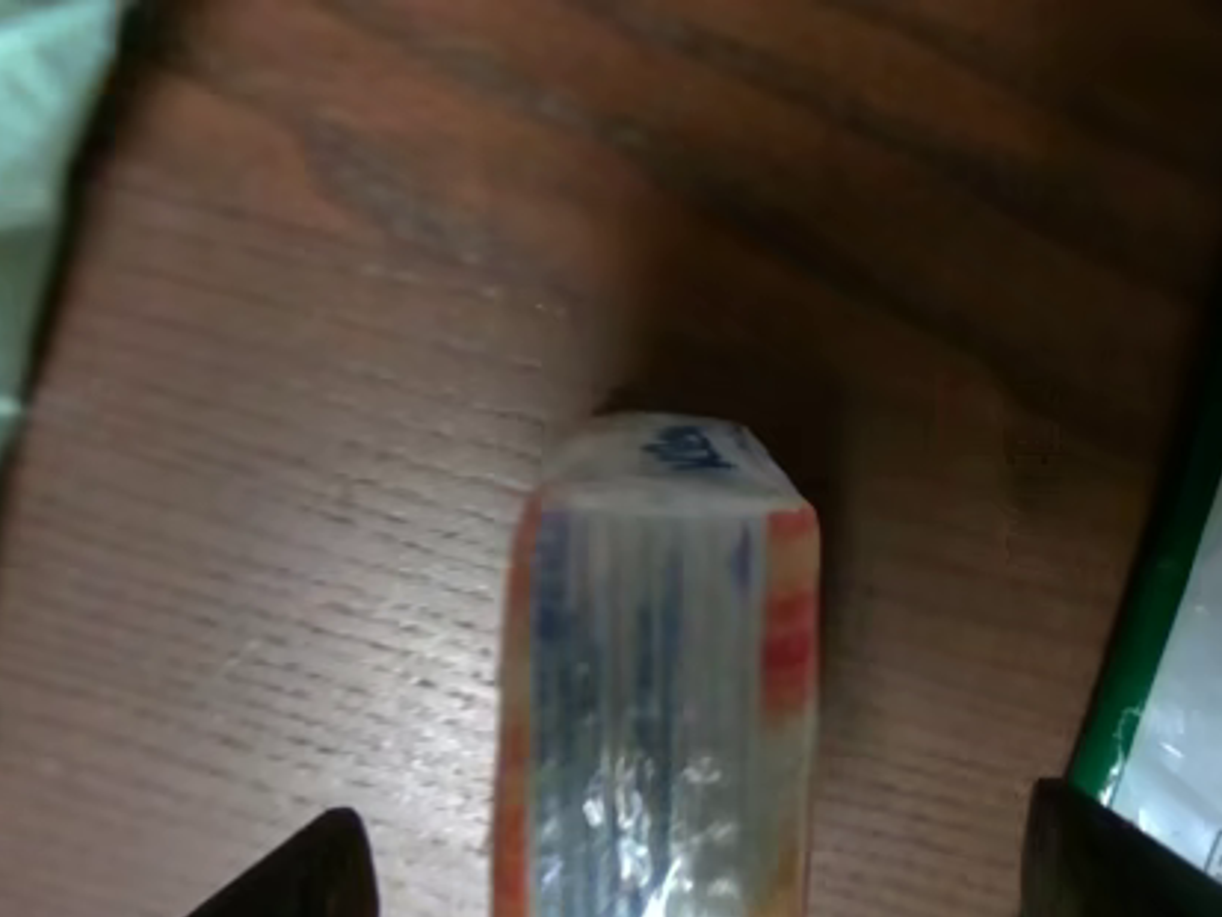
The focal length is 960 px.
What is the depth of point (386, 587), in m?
0.136
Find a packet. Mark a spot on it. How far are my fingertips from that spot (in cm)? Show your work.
Where the fingertips would meet: at (672, 880), depth ≈ 9.5 cm
Packet: at (667, 548), depth ≈ 7.8 cm
Forward = object depth - fingertip depth = 7.8 - 9.5 = -1.7 cm
Right of the fingertips ≈ 0.0 cm
Down from the fingertips ≈ -3.3 cm
Total distance = √(forward² + right² + down²) = √((-1.7)² + 0.0² + (-3.3)²) = 3.7 cm
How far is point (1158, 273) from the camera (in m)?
0.122
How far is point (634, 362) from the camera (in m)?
0.127
